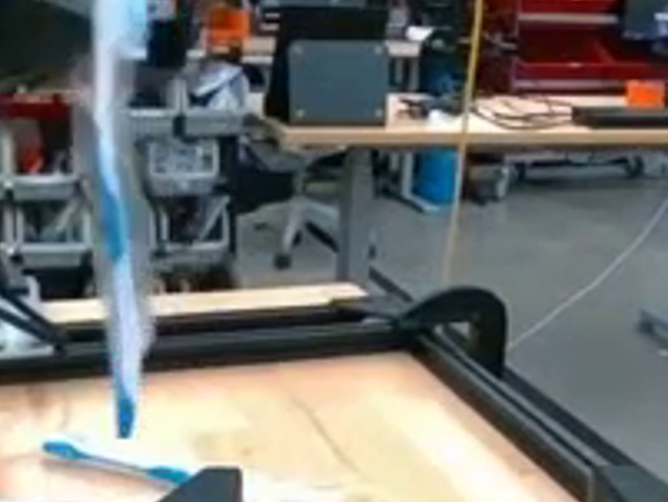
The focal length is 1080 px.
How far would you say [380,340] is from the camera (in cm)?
87.3

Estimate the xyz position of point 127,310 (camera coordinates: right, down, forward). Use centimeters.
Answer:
(-7.7, 2.3, 39.7)

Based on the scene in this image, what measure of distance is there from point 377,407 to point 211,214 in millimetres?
1824

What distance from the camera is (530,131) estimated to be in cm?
260.8

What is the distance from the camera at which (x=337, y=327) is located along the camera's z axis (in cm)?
87.7

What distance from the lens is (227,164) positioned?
2.655m

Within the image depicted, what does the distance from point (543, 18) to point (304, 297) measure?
4279 millimetres

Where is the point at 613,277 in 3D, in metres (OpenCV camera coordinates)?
(1.060, 0.108, 4.124)

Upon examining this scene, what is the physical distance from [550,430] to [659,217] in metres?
4.210

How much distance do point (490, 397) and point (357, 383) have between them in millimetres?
102

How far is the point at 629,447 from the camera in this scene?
2.682 meters

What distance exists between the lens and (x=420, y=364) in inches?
33.65

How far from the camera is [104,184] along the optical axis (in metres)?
0.382

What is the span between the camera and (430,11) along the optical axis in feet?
15.964

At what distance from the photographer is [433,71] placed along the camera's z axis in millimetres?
3528

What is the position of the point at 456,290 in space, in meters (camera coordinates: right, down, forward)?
(0.101, 0.034, 0.889)
